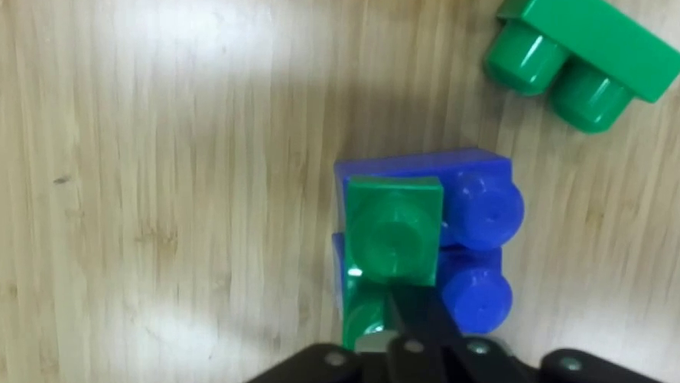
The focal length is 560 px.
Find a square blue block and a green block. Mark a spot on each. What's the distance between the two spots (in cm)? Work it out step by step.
Square blue block: at (473, 171), depth ≈ 19.1 cm
Green block: at (568, 40), depth ≈ 20.5 cm
Gap across the image ≈ 6.3 cm
Depth gap = 20.5 - 19.1 = 1.4 cm
Distance = sqrt(gap across the image^2 + depth gap^2) = sqrt(6.3^2 + 1.4^2) = 6.5 cm
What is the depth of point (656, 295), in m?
0.268
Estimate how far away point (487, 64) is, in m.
0.223
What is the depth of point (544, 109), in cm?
24.0
